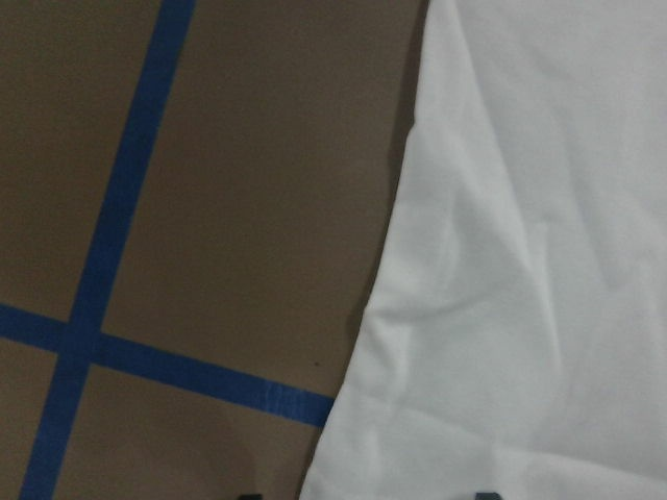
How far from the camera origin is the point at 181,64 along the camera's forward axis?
149 millimetres

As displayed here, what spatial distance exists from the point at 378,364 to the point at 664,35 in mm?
138

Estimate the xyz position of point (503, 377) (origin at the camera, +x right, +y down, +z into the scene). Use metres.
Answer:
(0.053, 0.039, 0.150)

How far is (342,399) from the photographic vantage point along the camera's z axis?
15.1 cm

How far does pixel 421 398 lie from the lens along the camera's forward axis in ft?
0.492

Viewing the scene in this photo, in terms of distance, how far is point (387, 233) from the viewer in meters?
0.151

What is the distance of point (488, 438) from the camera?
15.0 cm

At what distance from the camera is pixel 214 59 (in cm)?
14.9

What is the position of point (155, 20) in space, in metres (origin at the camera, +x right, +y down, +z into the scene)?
(-0.055, -0.071, 0.148)

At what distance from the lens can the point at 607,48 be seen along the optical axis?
6.01 inches

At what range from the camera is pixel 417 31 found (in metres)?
0.151

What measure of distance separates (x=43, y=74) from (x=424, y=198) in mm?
123

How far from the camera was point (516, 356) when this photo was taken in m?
0.151

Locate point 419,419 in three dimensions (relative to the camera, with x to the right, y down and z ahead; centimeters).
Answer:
(2.6, 5.1, 15.0)

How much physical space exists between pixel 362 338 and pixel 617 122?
10.6cm

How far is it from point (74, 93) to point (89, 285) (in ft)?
0.195

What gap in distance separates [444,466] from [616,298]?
0.247 feet

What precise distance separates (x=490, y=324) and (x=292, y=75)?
0.323 feet
